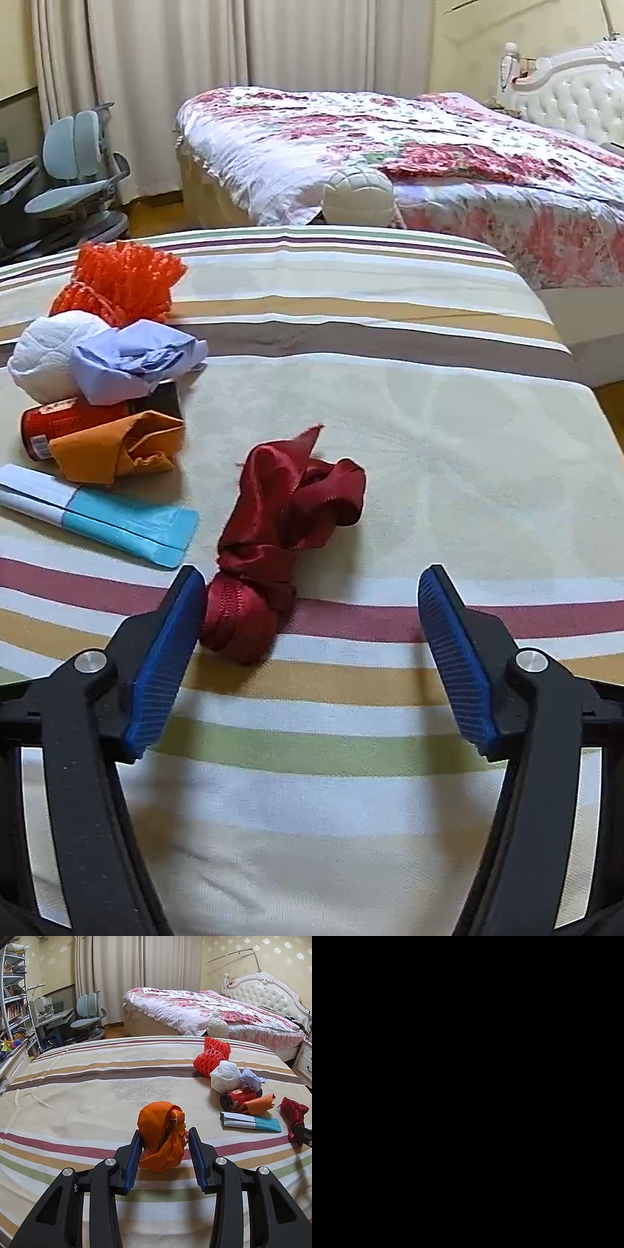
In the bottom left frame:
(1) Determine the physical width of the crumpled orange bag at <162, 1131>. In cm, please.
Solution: 3.4 cm
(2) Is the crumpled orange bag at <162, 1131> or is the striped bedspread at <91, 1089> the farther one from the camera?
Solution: the striped bedspread
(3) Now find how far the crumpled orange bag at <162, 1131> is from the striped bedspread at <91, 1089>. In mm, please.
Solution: 158 mm
